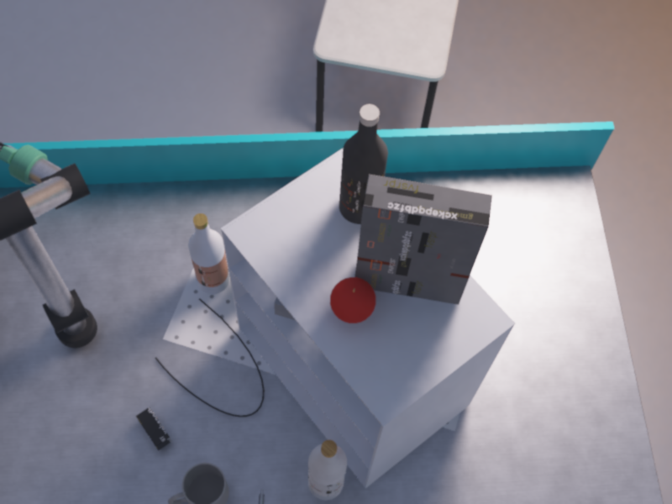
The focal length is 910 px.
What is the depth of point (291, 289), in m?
1.606
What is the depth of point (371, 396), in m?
1.524
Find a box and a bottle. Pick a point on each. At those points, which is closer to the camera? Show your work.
Box: pixel (420, 238), depth: about 140.4 cm
Bottle: pixel (327, 470), depth: about 174.7 cm
Depths: 140.4 < 174.7
Answer: box
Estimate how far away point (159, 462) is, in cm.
196.1
